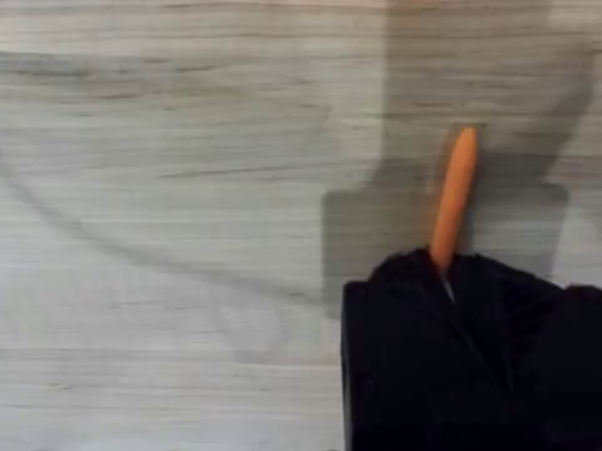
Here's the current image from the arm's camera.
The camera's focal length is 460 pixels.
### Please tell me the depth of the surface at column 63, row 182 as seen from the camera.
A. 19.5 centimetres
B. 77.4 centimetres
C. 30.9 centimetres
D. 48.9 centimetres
A

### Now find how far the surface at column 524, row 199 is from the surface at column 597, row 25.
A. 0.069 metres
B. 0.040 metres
A

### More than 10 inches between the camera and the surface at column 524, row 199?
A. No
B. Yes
A

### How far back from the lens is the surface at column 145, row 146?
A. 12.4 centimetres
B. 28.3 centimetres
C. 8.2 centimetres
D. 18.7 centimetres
D

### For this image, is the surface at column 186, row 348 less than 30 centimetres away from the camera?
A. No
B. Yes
B

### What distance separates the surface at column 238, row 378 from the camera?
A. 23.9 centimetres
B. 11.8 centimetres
A

